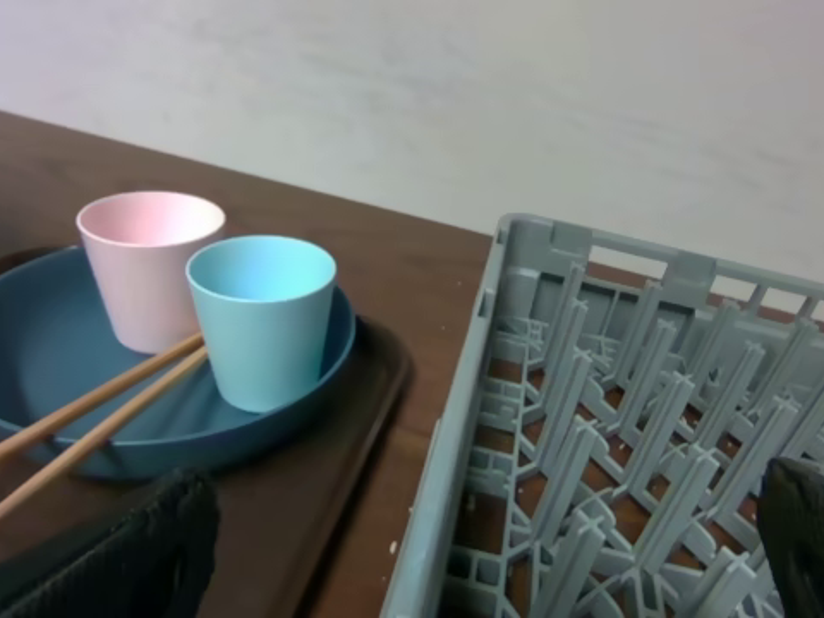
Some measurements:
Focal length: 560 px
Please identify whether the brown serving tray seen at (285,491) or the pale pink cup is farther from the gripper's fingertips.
The pale pink cup
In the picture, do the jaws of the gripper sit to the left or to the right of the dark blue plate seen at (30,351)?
Right
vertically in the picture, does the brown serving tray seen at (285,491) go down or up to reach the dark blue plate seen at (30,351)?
Up
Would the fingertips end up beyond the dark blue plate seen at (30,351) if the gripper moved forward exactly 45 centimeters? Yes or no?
Yes
